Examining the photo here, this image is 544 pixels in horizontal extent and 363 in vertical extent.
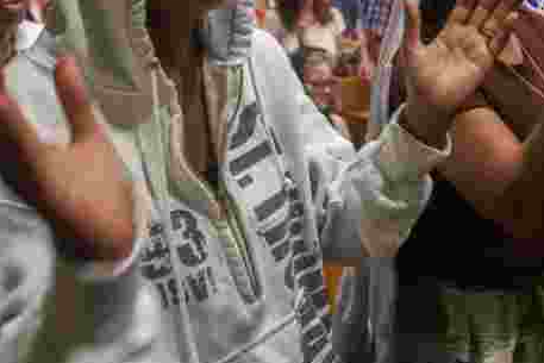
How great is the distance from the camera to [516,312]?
1.16 meters

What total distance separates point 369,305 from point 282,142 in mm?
553

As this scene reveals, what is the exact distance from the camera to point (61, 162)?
47 centimetres

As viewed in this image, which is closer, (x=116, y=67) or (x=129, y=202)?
(x=129, y=202)

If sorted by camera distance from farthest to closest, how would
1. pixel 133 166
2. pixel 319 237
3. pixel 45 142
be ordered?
pixel 319 237, pixel 133 166, pixel 45 142

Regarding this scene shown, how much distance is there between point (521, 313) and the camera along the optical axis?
1.18m

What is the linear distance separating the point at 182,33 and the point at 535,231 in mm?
676

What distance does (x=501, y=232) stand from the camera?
1.10 m

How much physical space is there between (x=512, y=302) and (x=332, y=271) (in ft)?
2.27

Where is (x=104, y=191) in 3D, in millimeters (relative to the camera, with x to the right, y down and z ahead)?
(-123, 5, 487)

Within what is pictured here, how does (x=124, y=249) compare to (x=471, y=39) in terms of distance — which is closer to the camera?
(x=124, y=249)

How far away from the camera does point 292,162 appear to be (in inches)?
38.1

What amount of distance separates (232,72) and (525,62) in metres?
0.63

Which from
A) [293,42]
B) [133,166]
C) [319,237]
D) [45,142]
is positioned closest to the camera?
[45,142]

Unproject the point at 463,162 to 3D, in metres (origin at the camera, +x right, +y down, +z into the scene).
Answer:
(0.33, -0.03, 1.05)

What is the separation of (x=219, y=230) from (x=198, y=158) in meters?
0.12

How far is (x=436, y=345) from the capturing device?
1.20m

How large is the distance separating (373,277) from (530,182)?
44 cm

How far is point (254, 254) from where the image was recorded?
84cm

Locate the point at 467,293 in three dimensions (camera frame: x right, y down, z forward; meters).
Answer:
(0.36, 0.20, 1.15)

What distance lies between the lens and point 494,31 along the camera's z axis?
2.98ft

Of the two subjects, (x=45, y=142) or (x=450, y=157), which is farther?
(x=450, y=157)

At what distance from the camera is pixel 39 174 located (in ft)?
1.49
